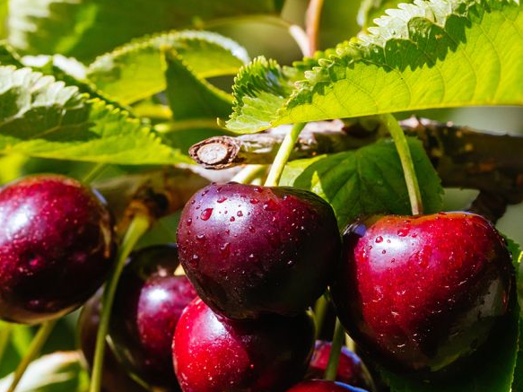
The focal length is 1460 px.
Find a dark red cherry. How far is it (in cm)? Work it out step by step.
Pixel: (422, 287)
Edge pixels: (335, 303), (511, 269)
Apparent size = √((511 - 335)² + (303 - 269)²) = 179 px
Physical size ≈ 2.4 cm
Distance = focal length · physical size / apparent size = 1460 · 2.4 / 179 = 19.6 cm
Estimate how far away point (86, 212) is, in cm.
22.8
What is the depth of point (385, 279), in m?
0.195
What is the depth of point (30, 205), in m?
0.226
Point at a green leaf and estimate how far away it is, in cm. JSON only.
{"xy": [129, 3], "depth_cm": 27.8}
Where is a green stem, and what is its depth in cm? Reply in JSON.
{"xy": [108, 301], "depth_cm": 23.5}
